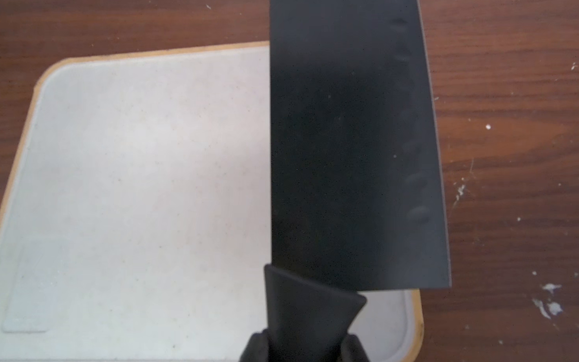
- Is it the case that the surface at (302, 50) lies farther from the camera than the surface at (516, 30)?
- no
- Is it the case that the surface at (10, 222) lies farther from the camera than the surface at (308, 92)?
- yes
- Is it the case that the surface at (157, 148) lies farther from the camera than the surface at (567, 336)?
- yes
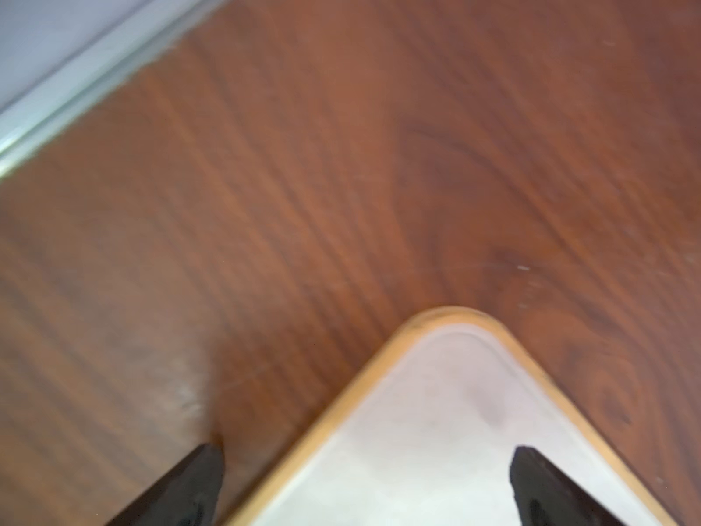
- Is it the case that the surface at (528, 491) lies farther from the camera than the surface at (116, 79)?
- no
